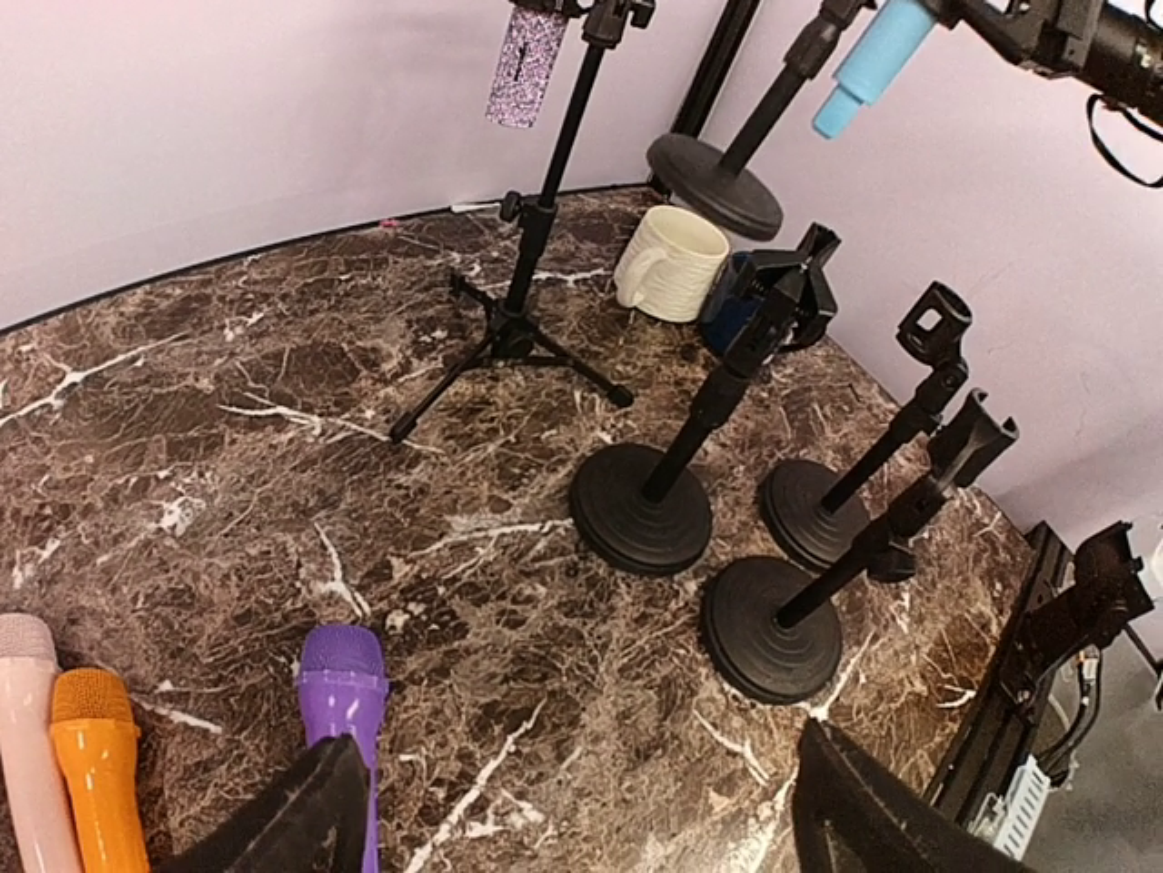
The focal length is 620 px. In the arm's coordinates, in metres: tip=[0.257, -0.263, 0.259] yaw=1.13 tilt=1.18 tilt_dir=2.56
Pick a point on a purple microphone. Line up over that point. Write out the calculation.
Purple microphone: at (340, 673)
Going straight down, the gripper lands at: (427, 854)
Gap right in the picture ≈ -0.054 m
Gap up in the picture ≈ 0.080 m
Picture right, in the arm's axes = (cos(yaw), sin(yaw)) = (cos(1.13), sin(1.13)) = (0.427, 0.904)
Picture up, in the arm's axes = (-sin(yaw), cos(yaw)) = (-0.904, 0.427)
Move = gap right × picture right + gap up × picture up = -0.054 × (0.427, 0.904) + 0.080 × (-0.904, 0.427) = (-0.095, -0.015) m
New position = tip + move = (0.257, -0.263) + (-0.095, -0.015) = (0.162, -0.278) m
Length of the move = √((-0.095)² + (-0.015)²) = 0.096 m
Already lined up (within 0.02 m)? 0.096 ≥ 0.02, so no
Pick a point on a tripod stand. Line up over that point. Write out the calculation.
Tripod stand: at (515, 335)
Going straight down, the gripper lands at: (427, 854)
Gap right in the picture ≈ 0.018 m
Gap up in the picture ≈ 0.344 m
Picture right, in the arm's axes = (cos(yaw), sin(yaw)) = (cos(1.13), sin(1.13)) = (0.427, 0.904)
Picture up, in the arm's axes = (-sin(yaw), cos(yaw)) = (-0.904, 0.427)
Move = gap right × picture right + gap up × picture up = 0.018 × (0.427, 0.904) + 0.344 × (-0.904, 0.427) = (-0.303, 0.163) m
New position = tip + move = (0.257, -0.263) + (-0.303, 0.163) = (-0.046, -0.100) m
Length of the move = √((-0.303)² + 0.163²) = 0.344 m
Already lined up (within 0.02 m)? 0.344 ≥ 0.02, so no
